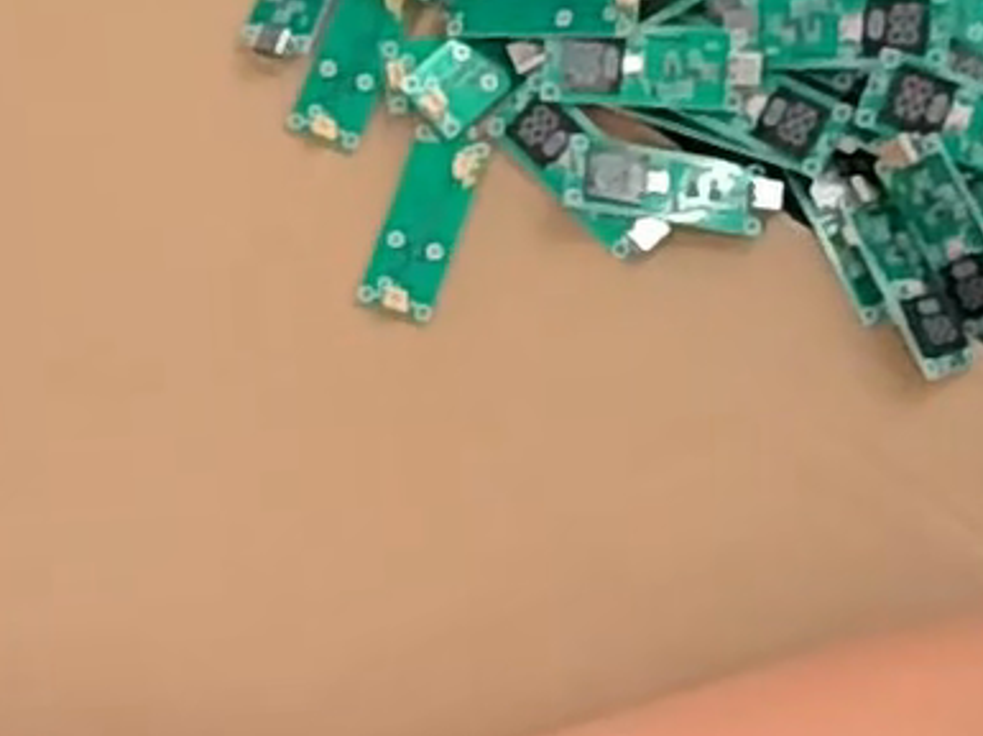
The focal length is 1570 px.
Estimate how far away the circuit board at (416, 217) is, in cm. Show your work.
Endpoints: (455, 137), (390, 316)
Real size ≈ 4.6 cm
Size in the image = √((455 - 390)² + (316 - 137)²) = 190 px
Distance from the camera = focal length × real size / size in the image = 1570 × 4.6 / 190 = 38.0 cm
